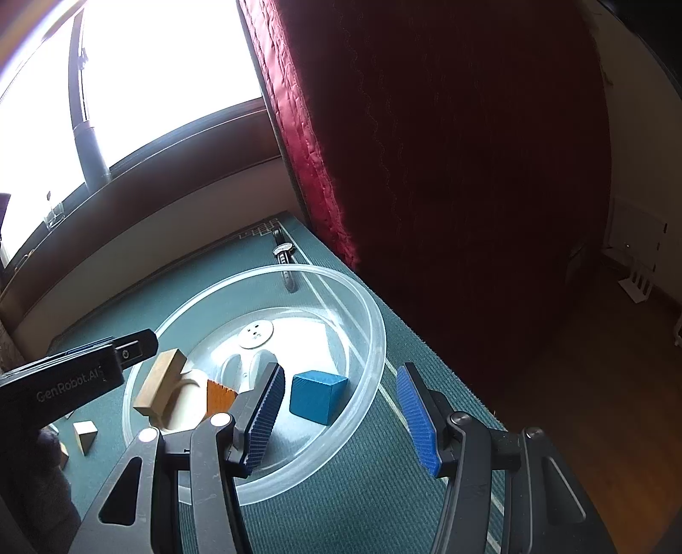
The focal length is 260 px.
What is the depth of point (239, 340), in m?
0.236
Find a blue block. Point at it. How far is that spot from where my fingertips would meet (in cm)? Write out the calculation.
Where the fingertips would meet: at (344, 372), depth ≈ 12.9 cm
Blue block: at (316, 391), depth ≈ 16.0 cm
Ahead = object depth - fingertip depth = 16.0 - 12.9 = 3.1 cm
Right of the fingertips ≈ -1.8 cm
Down from the fingertips ≈ 2.2 cm
Total distance = √(ahead² + right² + down²) = √(3.1² + (-1.8)² + 2.2²) = 4.2 cm
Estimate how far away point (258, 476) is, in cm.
13.0
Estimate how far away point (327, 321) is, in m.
0.233
